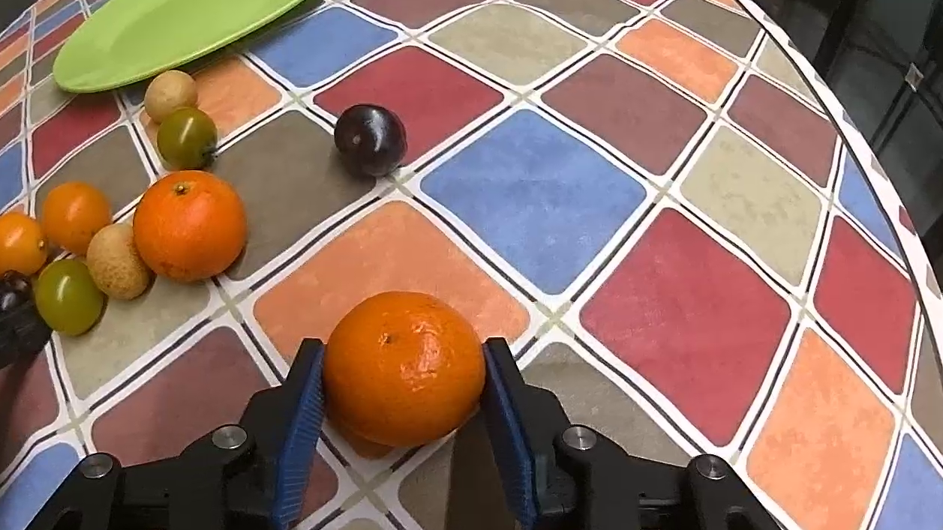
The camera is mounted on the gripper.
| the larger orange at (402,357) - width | 3.7 centimetres |
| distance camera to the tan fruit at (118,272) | 13.7 centimetres |
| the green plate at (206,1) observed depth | 29.9 centimetres |
